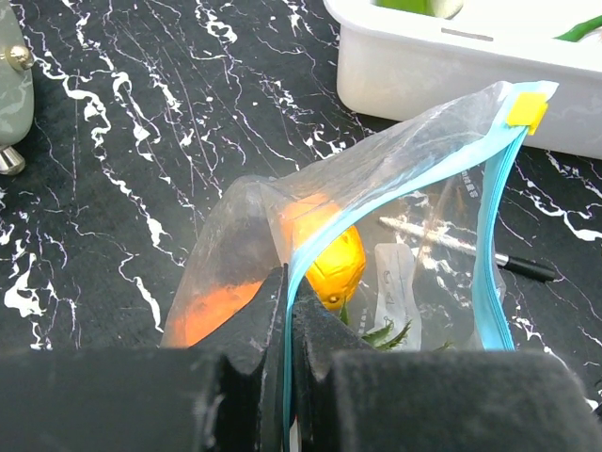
Find the depth of point (37, 160). Use mm.
=> 393 mm.
Is point (513, 54) in front of point (87, 139), as seen from the camera? (Y/N)
=> Y.
What is the Euclidean distance between point (114, 215) and point (128, 284), in mm?
=> Around 70 mm, point to point.
Check: point (145, 169) nearer than 250 mm to camera? (Y/N)
=> N.
